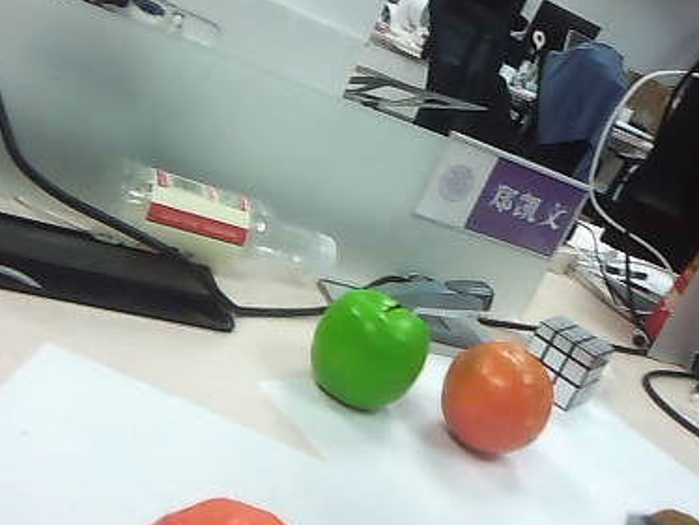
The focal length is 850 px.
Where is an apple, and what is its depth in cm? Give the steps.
Pixel: (370, 342)
Opposite edges: (321, 319), (412, 380)
Size in pixels = sqrt((412 - 321)^2 + (380 - 319)^2) = 110 px
True size: about 7.5 cm
Distance = focal length * true size / size in pixels = 850 * 7.5 / 110 = 58.0 cm
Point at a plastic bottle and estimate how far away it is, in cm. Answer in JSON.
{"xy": [225, 230], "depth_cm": 66.9}
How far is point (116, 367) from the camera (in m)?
0.51
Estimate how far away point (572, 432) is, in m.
0.71
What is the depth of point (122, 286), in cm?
59.0
